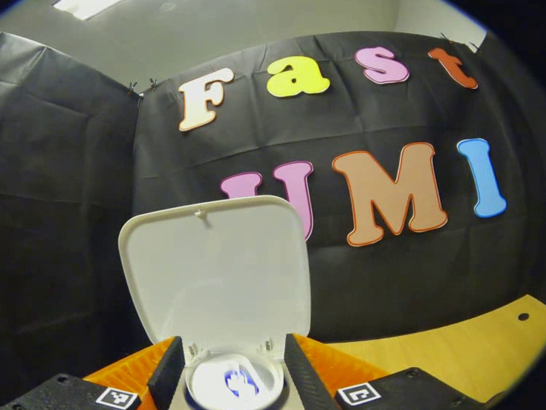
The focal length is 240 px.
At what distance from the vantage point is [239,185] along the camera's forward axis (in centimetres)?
80.1

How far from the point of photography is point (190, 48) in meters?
1.44

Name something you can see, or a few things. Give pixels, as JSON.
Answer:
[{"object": "can", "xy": [236, 394]}]

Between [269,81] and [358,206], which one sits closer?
[358,206]

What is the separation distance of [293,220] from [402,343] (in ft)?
2.00

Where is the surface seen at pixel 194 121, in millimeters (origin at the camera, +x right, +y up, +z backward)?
(-303, 392, -862)

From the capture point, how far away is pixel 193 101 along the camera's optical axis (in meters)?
0.88

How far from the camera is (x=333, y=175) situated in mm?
708

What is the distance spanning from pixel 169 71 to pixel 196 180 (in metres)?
1.39

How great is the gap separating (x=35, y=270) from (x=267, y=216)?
0.58m

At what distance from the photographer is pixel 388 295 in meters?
0.65

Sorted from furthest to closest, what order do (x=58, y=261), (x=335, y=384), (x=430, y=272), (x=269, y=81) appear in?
(x=269, y=81), (x=430, y=272), (x=58, y=261), (x=335, y=384)

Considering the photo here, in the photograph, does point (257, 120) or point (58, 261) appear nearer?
point (58, 261)

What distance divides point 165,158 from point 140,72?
1.55m

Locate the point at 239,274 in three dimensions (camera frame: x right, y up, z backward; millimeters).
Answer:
(-34, -81, -230)

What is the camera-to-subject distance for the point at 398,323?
2.051ft

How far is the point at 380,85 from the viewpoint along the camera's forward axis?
0.66 m

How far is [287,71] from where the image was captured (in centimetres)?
77.1
